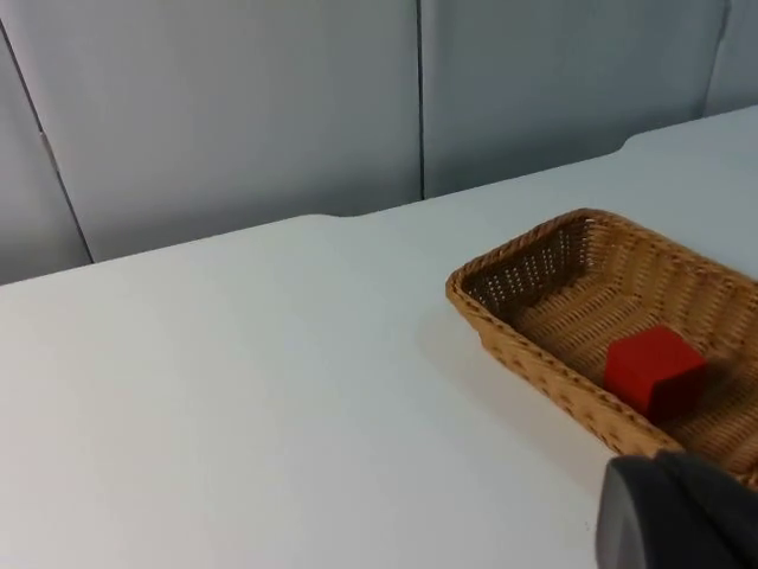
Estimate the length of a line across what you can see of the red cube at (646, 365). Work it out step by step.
Physical size: about 7.4 cm
Opposite edges: (614, 343), (697, 401)
Size in the image = sqrt((697 - 614)^2 + (401 - 343)^2) = 101 px
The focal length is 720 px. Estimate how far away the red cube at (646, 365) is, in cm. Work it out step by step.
Distance from the camera = focal length * physical size / size in the image = 720 * 7.4 / 101 = 52.8 cm
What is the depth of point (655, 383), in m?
0.518
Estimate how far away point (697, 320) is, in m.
0.622
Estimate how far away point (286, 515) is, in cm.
52.1
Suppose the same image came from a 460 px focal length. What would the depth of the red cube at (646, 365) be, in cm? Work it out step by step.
Distance from the camera = focal length * physical size / size in the image = 460 * 7.4 / 101 = 33.7 cm
